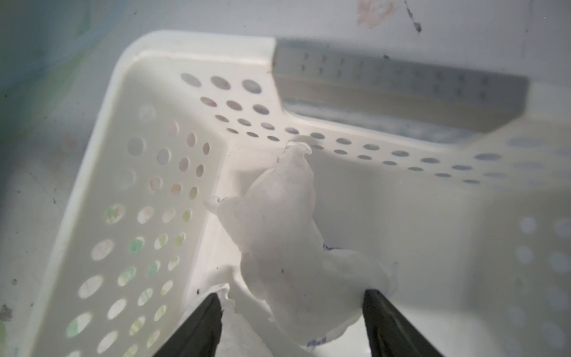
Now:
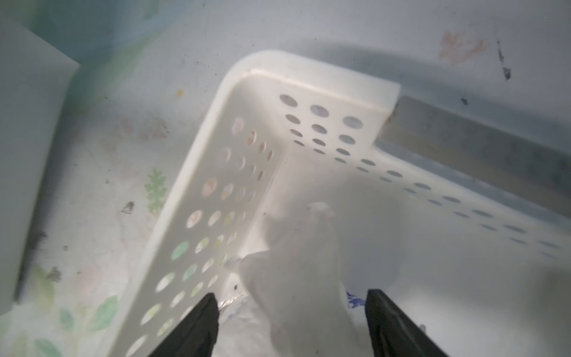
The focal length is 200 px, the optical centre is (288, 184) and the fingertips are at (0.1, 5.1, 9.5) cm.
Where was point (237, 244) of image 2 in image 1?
[191, 245]
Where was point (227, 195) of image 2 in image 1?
[156, 189]
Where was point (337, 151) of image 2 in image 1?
[263, 127]
